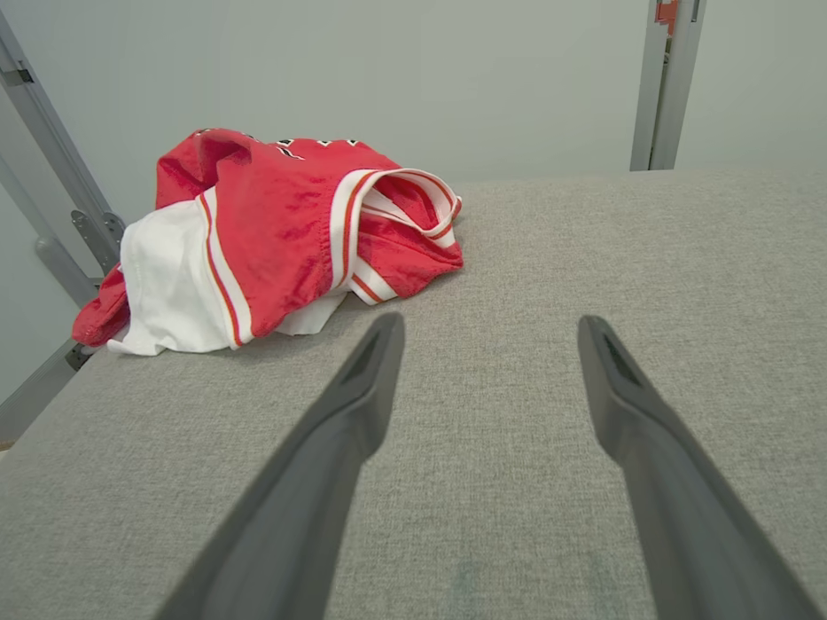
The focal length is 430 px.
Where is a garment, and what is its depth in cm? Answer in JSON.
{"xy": [294, 223], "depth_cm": 24.1}
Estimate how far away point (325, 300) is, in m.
0.276
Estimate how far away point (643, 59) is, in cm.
62.9
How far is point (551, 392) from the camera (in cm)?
21.3
